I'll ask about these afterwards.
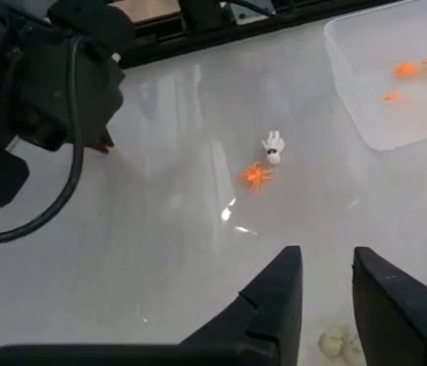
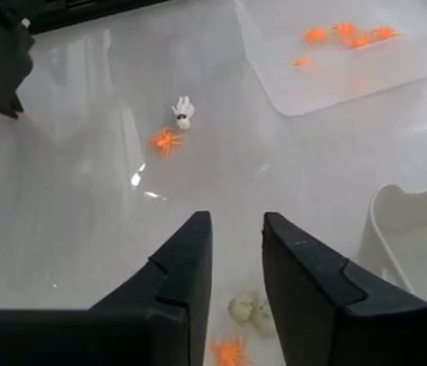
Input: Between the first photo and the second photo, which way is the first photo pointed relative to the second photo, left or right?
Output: Left.
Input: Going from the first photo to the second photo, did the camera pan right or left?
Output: Right.
